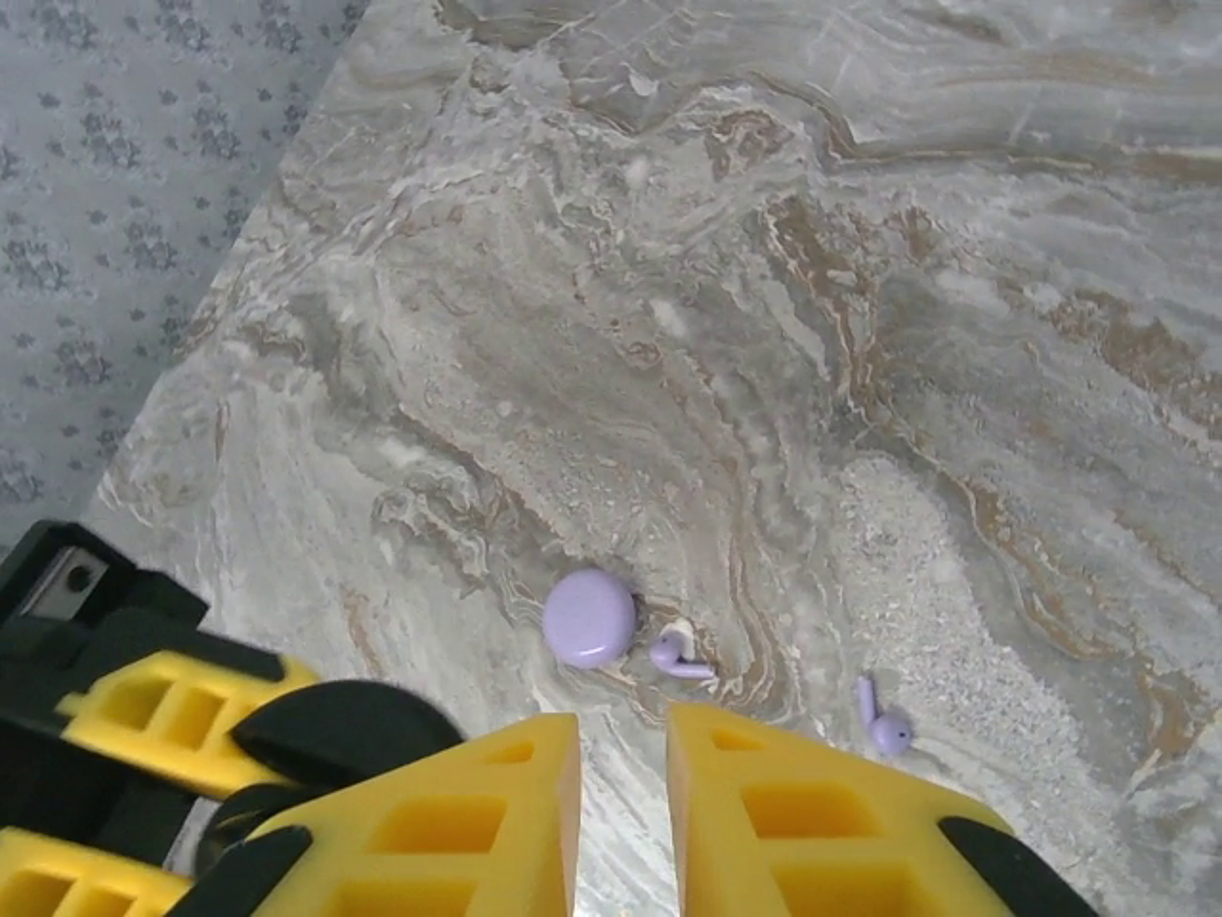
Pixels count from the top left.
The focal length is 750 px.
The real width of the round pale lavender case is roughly 4.8 cm.
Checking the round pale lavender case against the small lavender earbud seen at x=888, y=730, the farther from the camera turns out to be the round pale lavender case.
